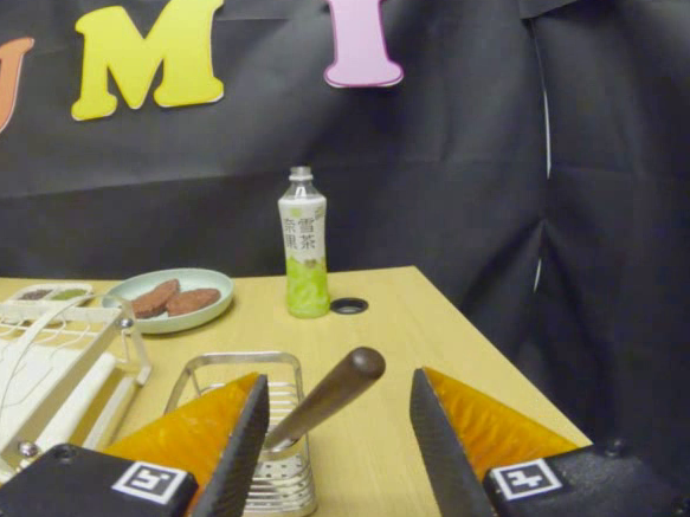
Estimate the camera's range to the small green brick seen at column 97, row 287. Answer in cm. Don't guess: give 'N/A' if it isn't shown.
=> N/A
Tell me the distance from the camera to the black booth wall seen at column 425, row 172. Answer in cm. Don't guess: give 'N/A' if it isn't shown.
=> 76.8
